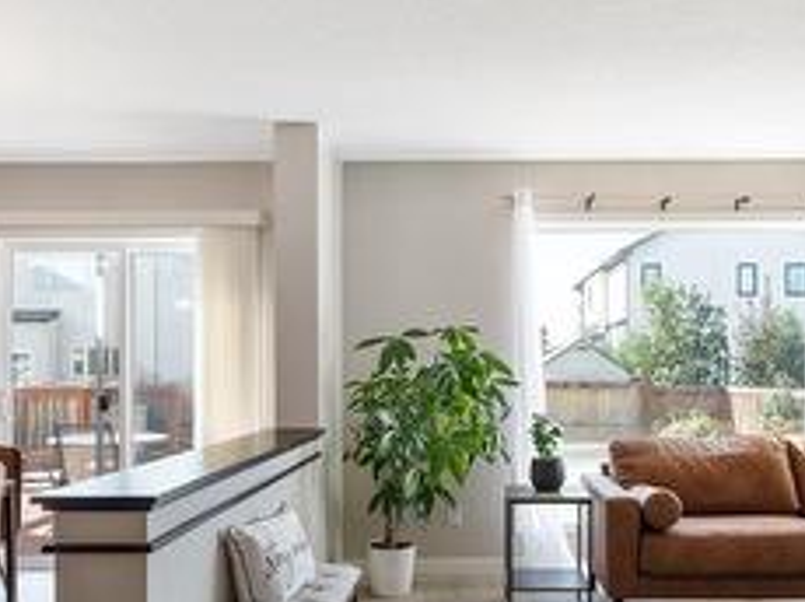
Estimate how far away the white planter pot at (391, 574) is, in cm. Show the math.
Edge pixels: (390, 545), (390, 598)
Physical size ≈ 28.4 cm
Apparent size = 598 − 545 = 53 px
Focal length ≈ 920 px
Depth = focal length × physical size ÷ apparent size = 920 × 28.4 ÷ 53 = 493.0 cm
